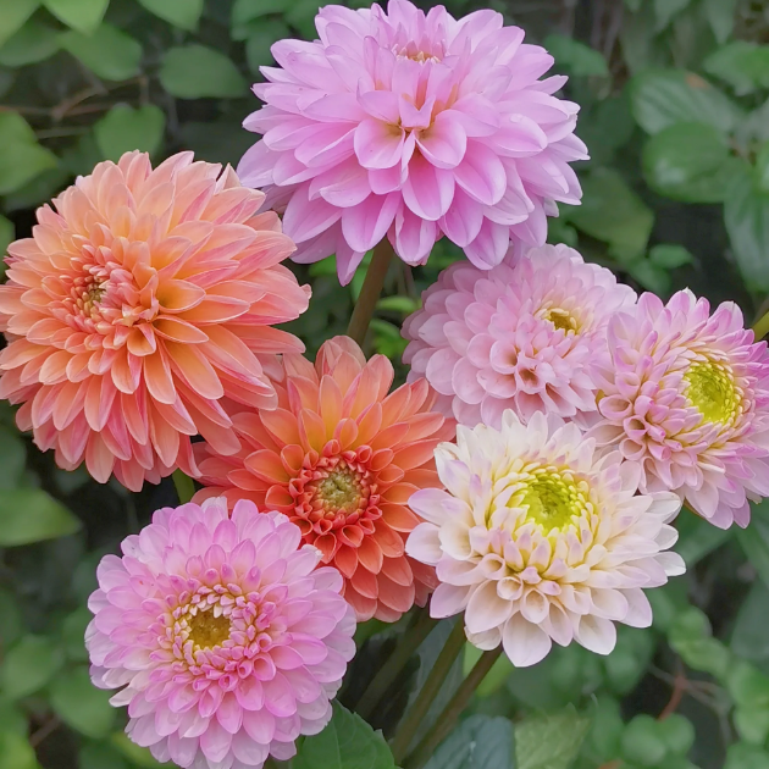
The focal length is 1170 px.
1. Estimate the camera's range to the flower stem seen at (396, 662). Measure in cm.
Somewhere near 51.4 centimetres.
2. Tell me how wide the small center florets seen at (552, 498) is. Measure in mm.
Approximately 27 millimetres.
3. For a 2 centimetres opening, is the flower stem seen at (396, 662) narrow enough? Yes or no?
Yes
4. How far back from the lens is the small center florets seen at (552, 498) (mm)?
Close to 417 millimetres.
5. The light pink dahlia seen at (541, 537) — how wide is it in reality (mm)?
About 92 millimetres across.
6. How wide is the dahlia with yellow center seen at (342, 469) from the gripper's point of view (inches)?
I'd say 4.0 inches.
